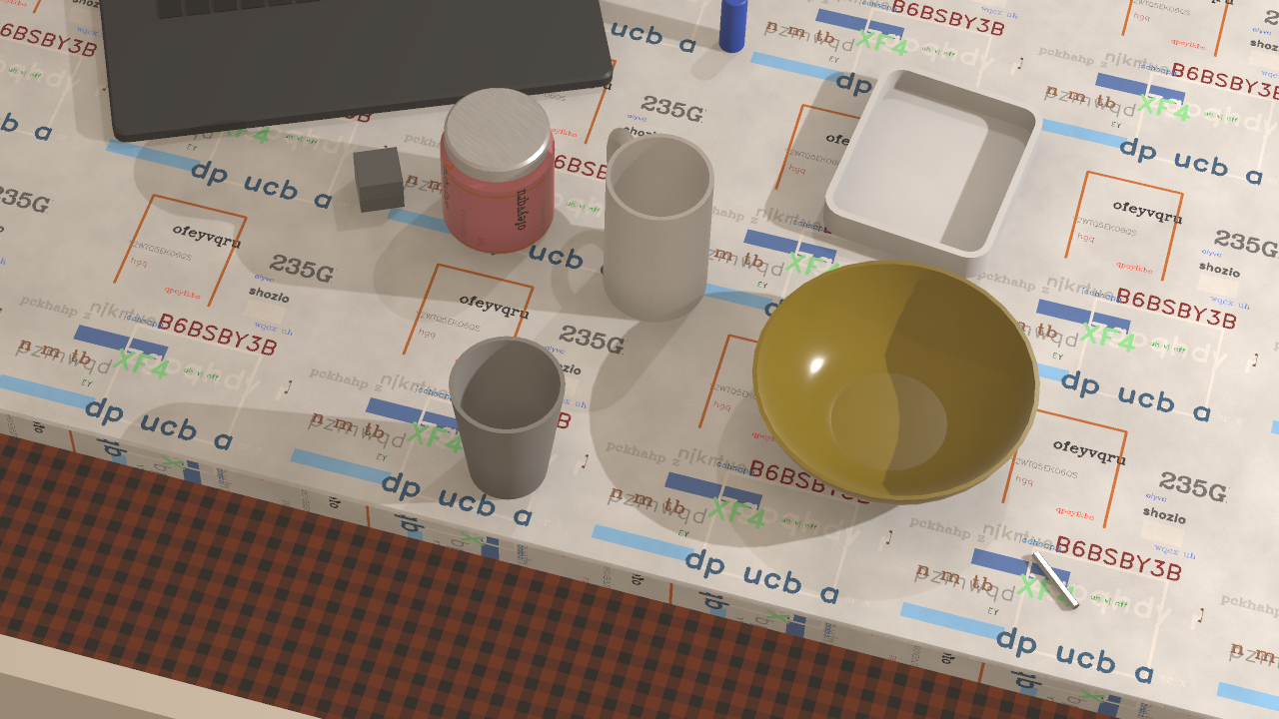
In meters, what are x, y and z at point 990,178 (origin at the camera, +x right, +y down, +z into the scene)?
(0.238, -0.123, 2.280)

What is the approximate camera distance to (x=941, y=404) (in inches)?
85.67

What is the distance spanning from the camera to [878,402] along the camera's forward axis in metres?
2.176

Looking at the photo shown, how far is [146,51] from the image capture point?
7.584 ft

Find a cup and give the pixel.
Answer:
(507, 400)

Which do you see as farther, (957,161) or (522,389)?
(957,161)

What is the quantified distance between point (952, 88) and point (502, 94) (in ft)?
1.056

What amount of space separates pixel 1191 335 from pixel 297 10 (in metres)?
0.652

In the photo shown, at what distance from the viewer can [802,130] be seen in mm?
2303

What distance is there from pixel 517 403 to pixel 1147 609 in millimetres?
415

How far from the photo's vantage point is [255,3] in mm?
2336

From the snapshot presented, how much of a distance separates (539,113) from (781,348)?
220 mm

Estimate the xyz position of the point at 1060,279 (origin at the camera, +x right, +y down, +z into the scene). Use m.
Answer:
(0.280, -0.053, 2.239)

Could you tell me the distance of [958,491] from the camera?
208.4 centimetres

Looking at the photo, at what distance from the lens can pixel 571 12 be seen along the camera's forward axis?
2340 mm

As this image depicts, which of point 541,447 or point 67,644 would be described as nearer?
point 541,447

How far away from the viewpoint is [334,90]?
2.297 meters

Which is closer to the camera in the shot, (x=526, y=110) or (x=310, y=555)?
(x=526, y=110)
